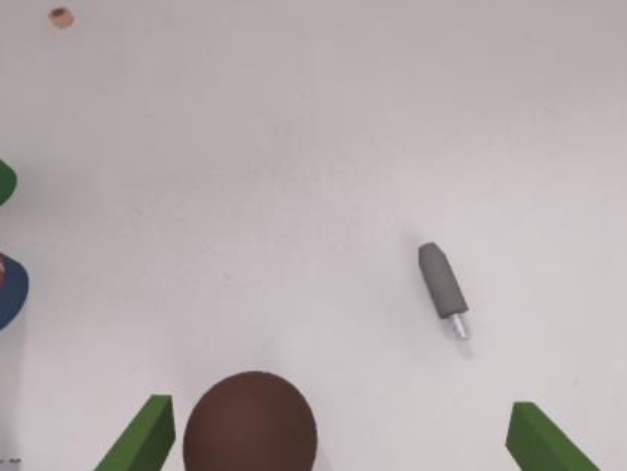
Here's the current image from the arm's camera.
Prompt: Next: pixel x=303, y=401 or the plug seen at x=444, y=288, which is closer to the camera?
Response: pixel x=303, y=401

Prompt: what is distance of the ball seen at x=249, y=444 to the camera
(in metres) No need to be exact.
Response: 0.10

Prompt: Of pixel x=271, y=169 and the nut seen at x=61, y=17, which sits deeper in the scene?
Response: nut seen at x=61, y=17

